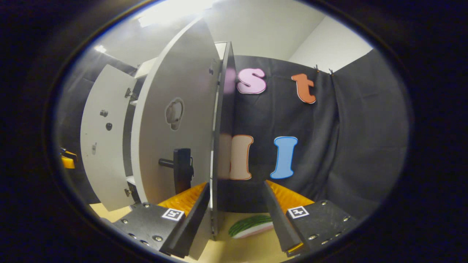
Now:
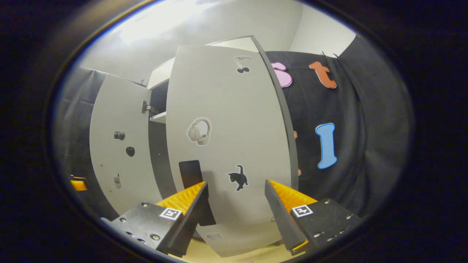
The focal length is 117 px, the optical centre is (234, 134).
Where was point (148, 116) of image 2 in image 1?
[129, 100]
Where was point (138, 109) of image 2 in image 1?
[123, 93]
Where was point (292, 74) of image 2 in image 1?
[268, 82]
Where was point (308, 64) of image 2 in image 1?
[291, 75]
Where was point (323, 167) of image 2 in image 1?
[276, 178]
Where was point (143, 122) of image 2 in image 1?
[124, 105]
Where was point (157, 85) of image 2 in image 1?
[142, 76]
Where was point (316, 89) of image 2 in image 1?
[289, 101]
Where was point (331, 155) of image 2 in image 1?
[287, 168]
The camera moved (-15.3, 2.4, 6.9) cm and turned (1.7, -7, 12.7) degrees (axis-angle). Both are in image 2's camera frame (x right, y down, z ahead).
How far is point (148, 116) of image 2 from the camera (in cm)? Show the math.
Match in image 1: (129, 100)
Lens distortion: too large to triangulate
Depth ≈ 38.8 cm
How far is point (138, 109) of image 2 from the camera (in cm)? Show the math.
Match in image 1: (123, 93)
Lens distortion: too large to triangulate
Depth ≈ 32.9 cm
